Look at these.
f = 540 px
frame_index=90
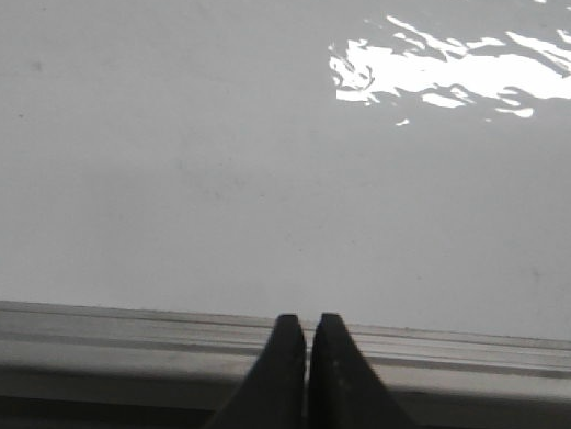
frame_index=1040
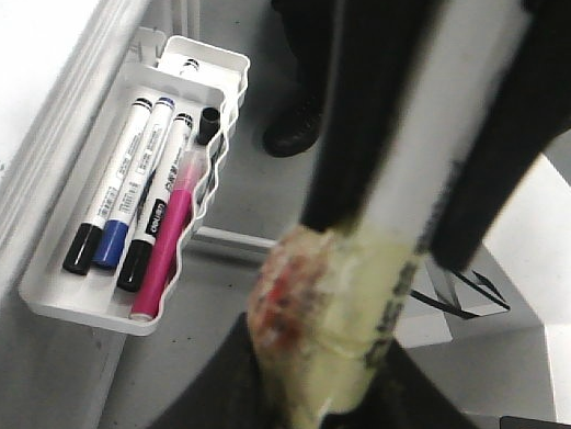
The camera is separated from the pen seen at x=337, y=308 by 80 millimetres.
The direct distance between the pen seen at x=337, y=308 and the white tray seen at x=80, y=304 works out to 304 millimetres.
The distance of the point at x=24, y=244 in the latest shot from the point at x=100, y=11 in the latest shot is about 117 millimetres.
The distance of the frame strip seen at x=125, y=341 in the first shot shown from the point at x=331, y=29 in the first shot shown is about 121 millimetres.
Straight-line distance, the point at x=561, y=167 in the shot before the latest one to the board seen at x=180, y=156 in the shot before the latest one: 127 millimetres.
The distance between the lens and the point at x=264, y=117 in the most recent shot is 1359 millimetres.
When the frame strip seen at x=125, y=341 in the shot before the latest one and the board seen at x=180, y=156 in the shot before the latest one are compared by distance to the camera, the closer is the frame strip.
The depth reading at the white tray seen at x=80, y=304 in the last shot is 349 millimetres.
